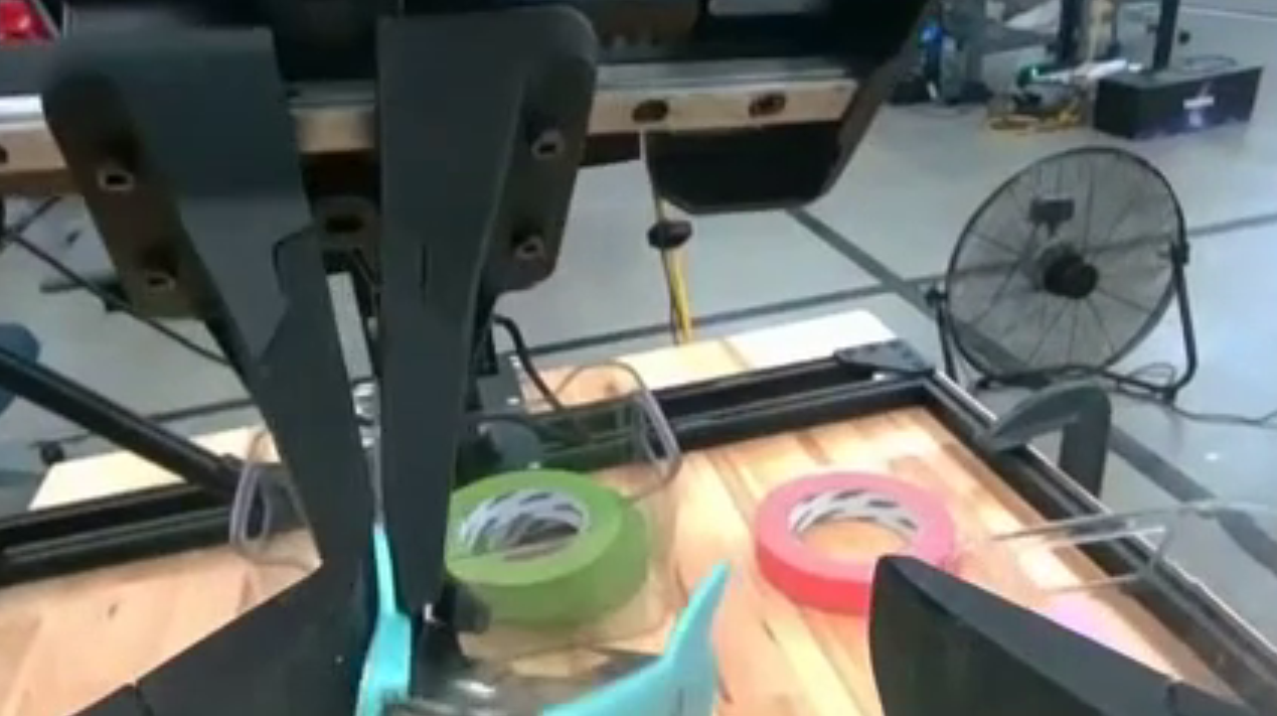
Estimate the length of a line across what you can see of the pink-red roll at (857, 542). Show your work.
True size ≈ 12.0 cm
Edges: (752, 524), (954, 560)
Apparent size = √((954 - 752)² + (560 - 524)²) = 205 px
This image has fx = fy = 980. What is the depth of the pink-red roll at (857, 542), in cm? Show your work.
Distance = focal length × true size / apparent size = 980 × 12.0 / 205 = 57.4 cm
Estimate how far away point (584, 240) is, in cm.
380.8
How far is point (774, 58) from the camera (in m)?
0.157
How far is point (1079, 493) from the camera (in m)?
0.625
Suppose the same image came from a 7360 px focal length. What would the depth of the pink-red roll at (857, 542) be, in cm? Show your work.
Distance = focal length × true size / apparent size = 7360 × 12.0 / 205 = 430.8 cm
